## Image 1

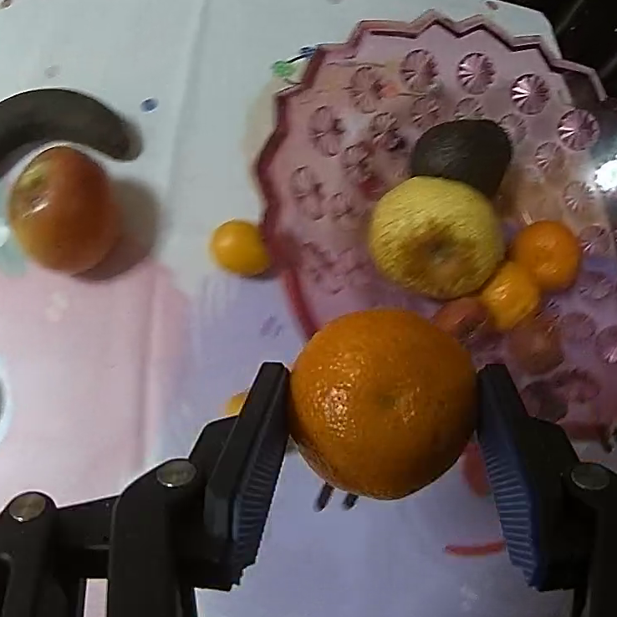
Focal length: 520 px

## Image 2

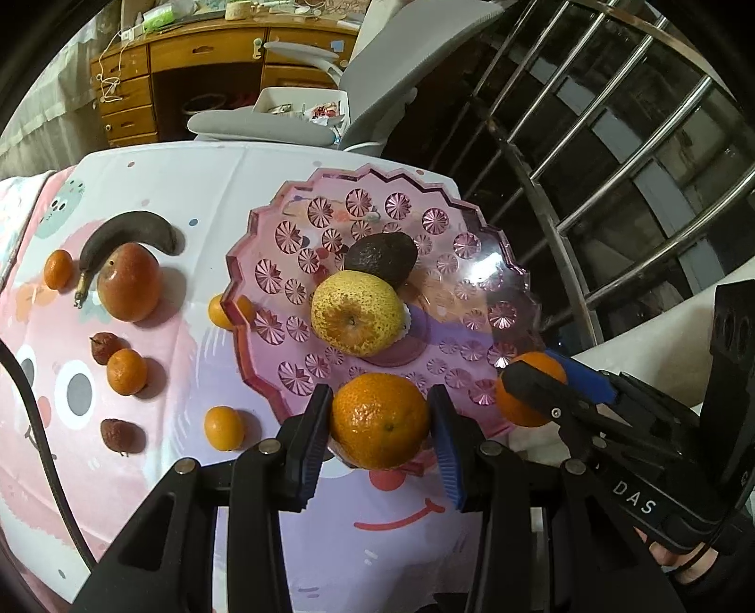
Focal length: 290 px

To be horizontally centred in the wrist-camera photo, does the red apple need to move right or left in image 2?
Right
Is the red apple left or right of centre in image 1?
Left
